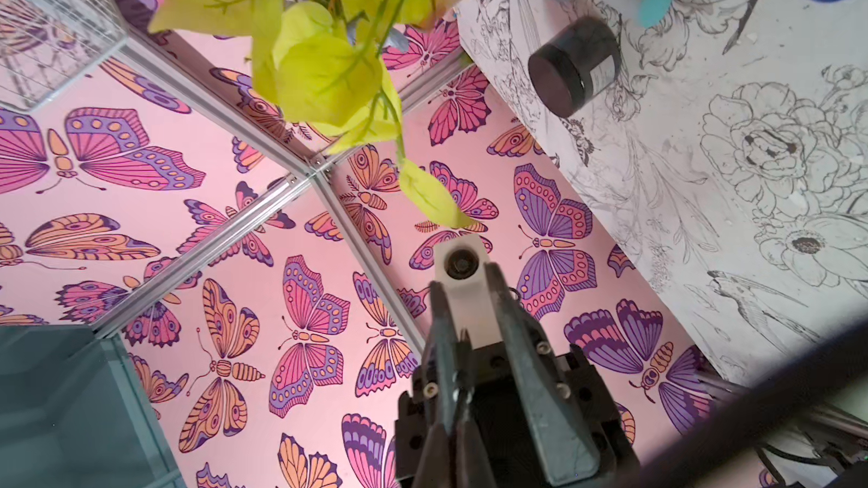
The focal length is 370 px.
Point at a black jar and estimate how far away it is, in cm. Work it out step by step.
Pixel: (575, 64)
Opposite edges: (554, 37), (598, 93)
Size in pixels = √((598 − 554)² + (93 − 37)²) = 71 px
Actual size ≈ 6.4 cm
Distance from the camera = focal length × actual size ÷ size in pixels = 370 × 6.4 ÷ 71 = 33.4 cm
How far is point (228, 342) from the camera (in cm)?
77.8
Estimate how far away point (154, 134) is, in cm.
52.8
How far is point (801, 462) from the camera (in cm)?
44.6
